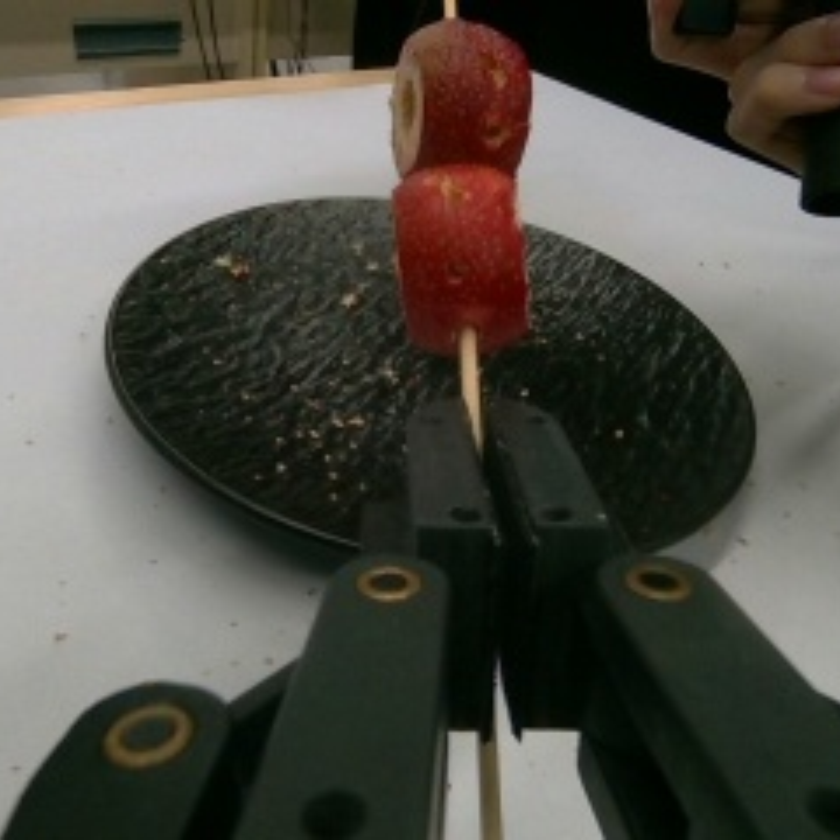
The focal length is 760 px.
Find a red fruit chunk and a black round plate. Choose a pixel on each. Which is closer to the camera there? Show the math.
Red fruit chunk: pixel (460, 236), depth ≈ 10.7 cm
Black round plate: pixel (274, 379), depth ≈ 23.8 cm
Compare the depths: 10.7 < 23.8
Answer: red fruit chunk
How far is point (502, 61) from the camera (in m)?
0.11
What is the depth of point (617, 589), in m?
0.07
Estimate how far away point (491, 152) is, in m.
0.12
